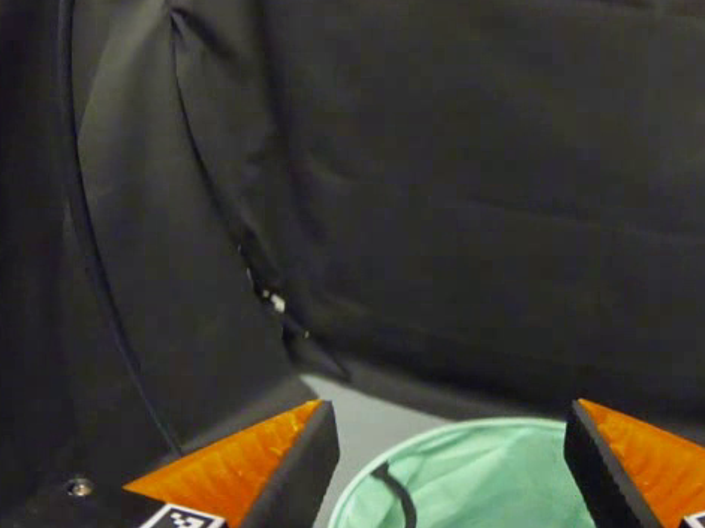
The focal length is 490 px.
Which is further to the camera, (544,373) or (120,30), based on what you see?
(544,373)

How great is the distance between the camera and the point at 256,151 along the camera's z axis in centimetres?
85.5

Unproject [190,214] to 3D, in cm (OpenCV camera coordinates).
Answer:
(-29.0, -9.0, 81.6)

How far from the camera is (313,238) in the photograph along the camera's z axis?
2.934 feet

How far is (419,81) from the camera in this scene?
0.651m

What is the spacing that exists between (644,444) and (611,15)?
0.630 metres

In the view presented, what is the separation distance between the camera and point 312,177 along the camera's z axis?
82.2 cm

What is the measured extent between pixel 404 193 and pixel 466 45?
28.3cm

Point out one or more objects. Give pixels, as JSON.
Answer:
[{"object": "mint-green laundry hamper", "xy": [472, 510]}]

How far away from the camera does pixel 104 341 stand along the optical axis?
0.733 metres

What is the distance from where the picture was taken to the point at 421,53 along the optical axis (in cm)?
62.6

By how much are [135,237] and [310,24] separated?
0.487 m

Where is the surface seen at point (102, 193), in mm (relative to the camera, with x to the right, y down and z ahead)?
(-414, -112, 700)

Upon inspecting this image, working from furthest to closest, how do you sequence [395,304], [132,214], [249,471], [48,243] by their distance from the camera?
1. [395,304]
2. [132,214]
3. [48,243]
4. [249,471]

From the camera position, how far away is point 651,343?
722 millimetres

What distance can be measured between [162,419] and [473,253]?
0.547 m

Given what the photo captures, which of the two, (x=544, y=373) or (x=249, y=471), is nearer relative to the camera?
(x=249, y=471)

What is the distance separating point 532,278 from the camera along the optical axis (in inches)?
29.39
